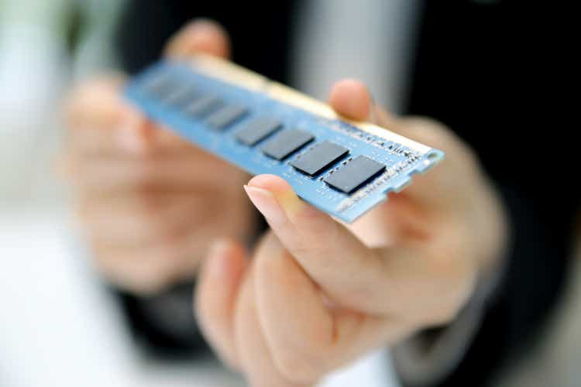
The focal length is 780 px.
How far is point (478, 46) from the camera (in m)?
0.365
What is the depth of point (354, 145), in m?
0.222
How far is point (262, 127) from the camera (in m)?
0.243
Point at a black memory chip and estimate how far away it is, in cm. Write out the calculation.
Pixel: (355, 174)
Edges: (330, 185), (381, 163)
Apparent size = √((381 − 330)² + (185 − 163)²) = 56 px
Physical size ≈ 1.5 cm
Distance = focal length × physical size / apparent size = 780 × 1.5 / 56 = 20.9 cm
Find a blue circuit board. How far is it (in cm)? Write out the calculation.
Pixel: (289, 119)
Edges: (128, 82), (405, 184)
Apparent size = √((405 − 128)² + (184 − 82)²) = 295 px
Physical size ≈ 8.9 cm
Distance = focal length × physical size / apparent size = 780 × 8.9 / 295 = 23.5 cm
